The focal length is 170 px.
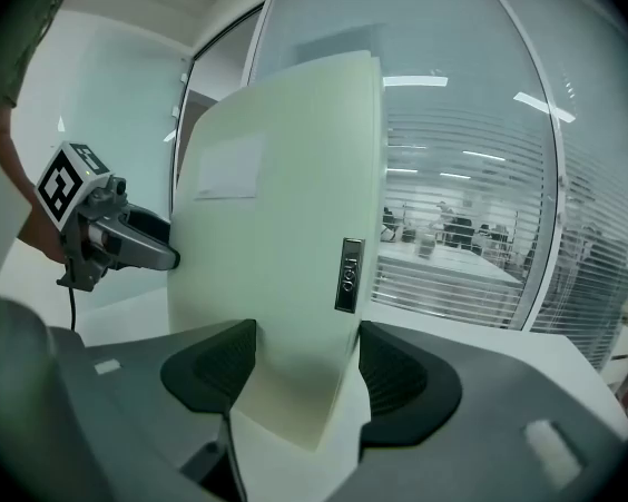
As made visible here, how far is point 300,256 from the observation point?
91mm

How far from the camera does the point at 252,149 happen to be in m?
0.101

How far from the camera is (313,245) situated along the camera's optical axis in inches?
3.47

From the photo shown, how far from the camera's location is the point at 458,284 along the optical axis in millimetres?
382

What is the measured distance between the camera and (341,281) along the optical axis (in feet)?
0.270

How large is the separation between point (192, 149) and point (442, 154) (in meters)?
0.535

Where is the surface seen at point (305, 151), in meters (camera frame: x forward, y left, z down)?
(0.089, 0.005, -0.058)

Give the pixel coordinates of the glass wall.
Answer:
[477, 161]

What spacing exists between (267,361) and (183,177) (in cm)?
17.8

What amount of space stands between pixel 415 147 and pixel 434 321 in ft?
1.548

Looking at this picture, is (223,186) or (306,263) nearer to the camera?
(306,263)

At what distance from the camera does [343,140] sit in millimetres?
80

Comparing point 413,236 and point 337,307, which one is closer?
point 337,307

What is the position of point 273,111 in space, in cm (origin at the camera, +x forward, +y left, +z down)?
(9.6, 2.9, -9.9)

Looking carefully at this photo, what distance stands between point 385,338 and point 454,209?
0.474 m

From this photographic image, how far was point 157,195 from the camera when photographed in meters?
0.986

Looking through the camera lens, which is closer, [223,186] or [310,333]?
[310,333]

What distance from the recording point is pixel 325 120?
8.4cm
